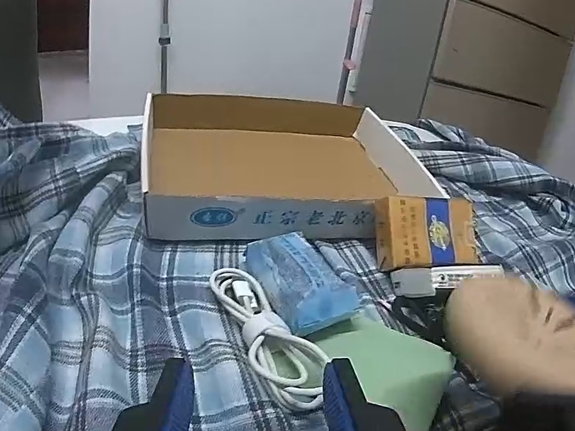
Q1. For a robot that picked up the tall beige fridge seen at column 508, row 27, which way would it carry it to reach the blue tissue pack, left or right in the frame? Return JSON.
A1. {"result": "left"}

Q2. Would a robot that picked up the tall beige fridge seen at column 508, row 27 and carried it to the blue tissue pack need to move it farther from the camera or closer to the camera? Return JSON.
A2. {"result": "closer"}

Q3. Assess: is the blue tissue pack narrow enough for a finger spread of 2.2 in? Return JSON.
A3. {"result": true}

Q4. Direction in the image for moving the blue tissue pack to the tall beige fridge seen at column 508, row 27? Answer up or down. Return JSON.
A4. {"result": "up"}

